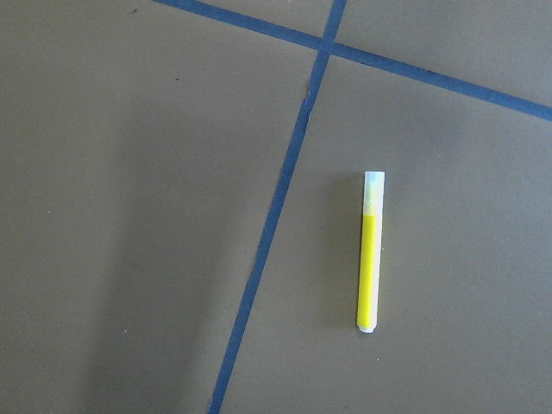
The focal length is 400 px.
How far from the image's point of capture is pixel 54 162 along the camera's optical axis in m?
0.34

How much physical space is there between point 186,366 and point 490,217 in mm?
286

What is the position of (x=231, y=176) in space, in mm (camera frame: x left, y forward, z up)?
(38, 334, 25)

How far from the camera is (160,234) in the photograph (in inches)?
13.35

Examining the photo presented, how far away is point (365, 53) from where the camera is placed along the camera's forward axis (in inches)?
12.79

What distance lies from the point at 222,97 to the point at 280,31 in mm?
71

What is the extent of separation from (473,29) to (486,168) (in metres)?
0.11

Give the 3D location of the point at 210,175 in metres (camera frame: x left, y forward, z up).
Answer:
(0.056, 0.335, 0.025)

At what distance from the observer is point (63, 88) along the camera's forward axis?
333 mm

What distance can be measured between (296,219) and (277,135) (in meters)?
0.07

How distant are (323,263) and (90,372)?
22.5cm

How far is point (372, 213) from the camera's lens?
0.33 m

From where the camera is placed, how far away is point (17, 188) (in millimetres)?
340

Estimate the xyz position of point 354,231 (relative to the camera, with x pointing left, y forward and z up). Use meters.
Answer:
(-0.065, 0.335, -0.022)

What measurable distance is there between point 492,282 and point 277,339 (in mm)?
187

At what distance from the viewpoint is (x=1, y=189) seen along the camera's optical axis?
0.34m

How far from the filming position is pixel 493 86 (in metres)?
0.32

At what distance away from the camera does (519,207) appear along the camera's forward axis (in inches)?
12.96
